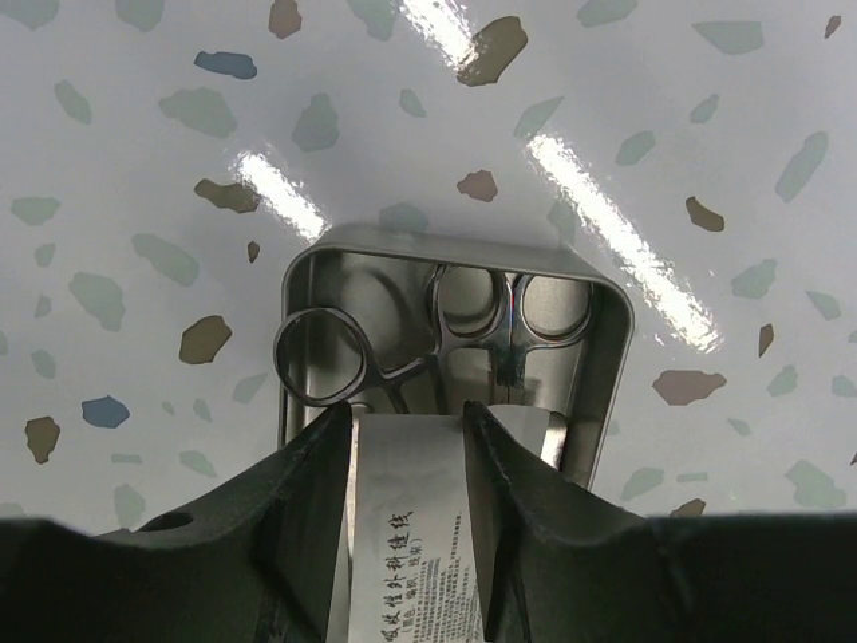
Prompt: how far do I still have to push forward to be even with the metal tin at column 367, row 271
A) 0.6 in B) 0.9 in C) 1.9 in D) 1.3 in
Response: D

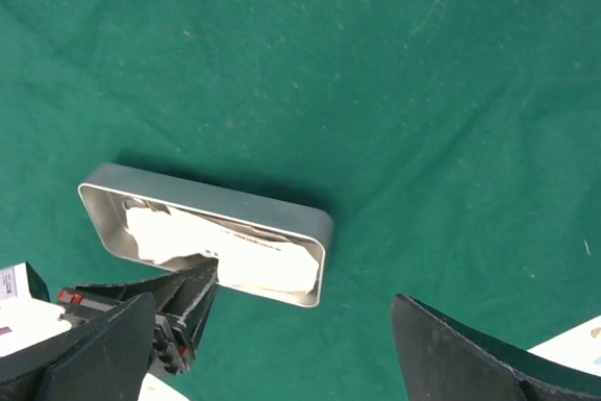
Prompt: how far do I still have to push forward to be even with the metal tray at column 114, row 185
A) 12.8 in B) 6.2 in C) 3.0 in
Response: B

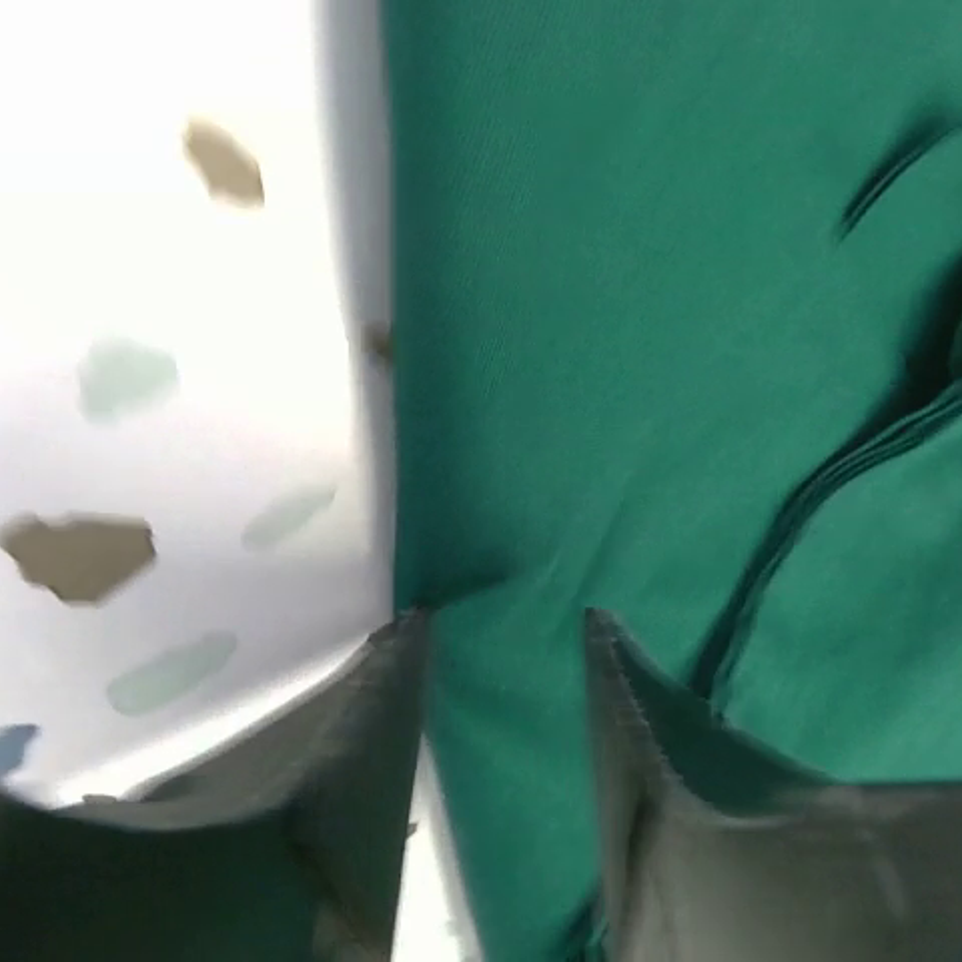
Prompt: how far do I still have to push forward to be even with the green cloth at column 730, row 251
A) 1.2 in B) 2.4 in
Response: B

